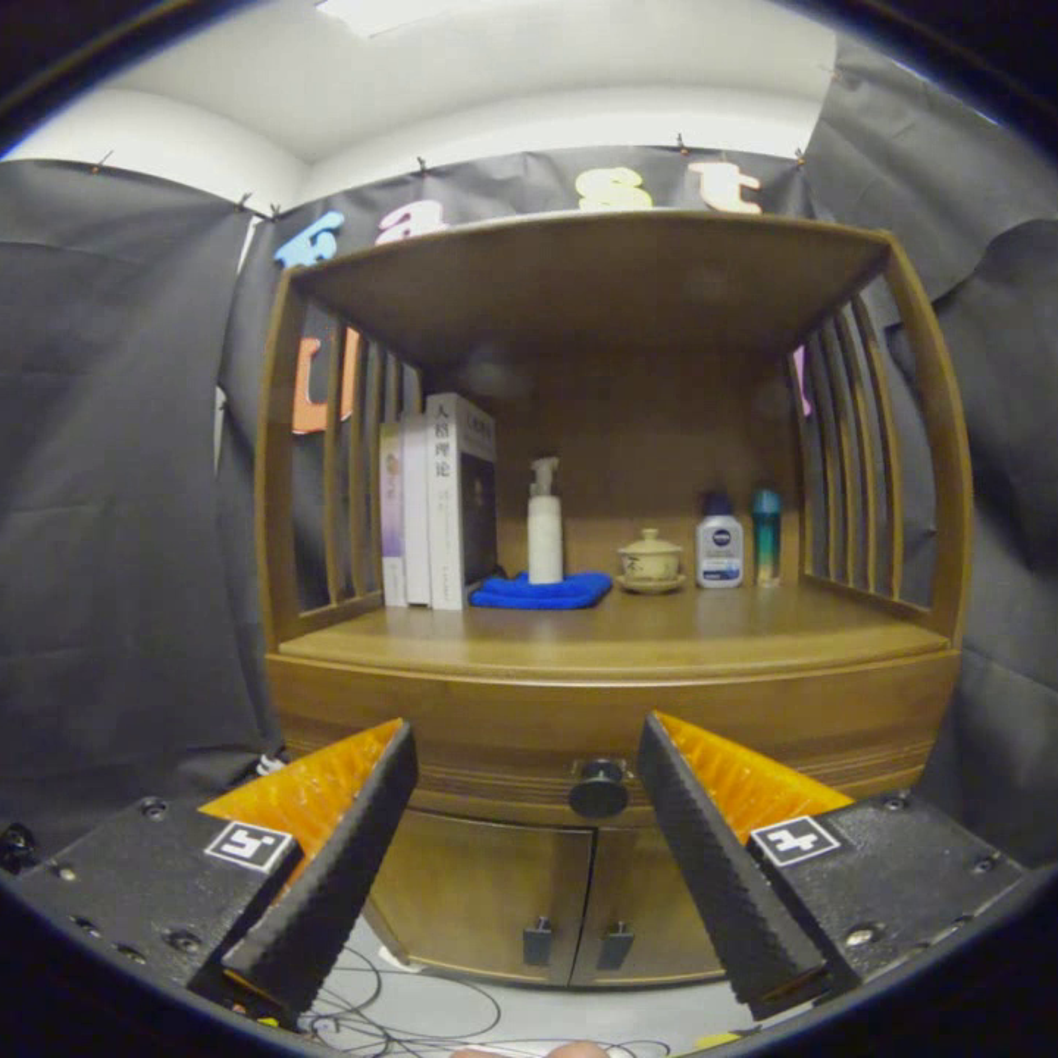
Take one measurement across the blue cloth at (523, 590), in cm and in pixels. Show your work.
Physical span ≈ 14.4 cm
Edge pixels: (475, 590), (607, 590)
Span in pixels = 607 - 475 = 132 px
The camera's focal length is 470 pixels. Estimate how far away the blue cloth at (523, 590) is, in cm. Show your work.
Depth = focal length * physical span / span in pixels = 470 * 14.4 / 132 = 51.3 cm
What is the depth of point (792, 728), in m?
0.248
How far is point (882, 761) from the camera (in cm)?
23.1
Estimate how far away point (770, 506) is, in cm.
54.6
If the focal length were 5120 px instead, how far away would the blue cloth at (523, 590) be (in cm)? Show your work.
Depth = focal length * physical span / span in pixels = 5120 * 14.4 / 132 = 558.5 cm
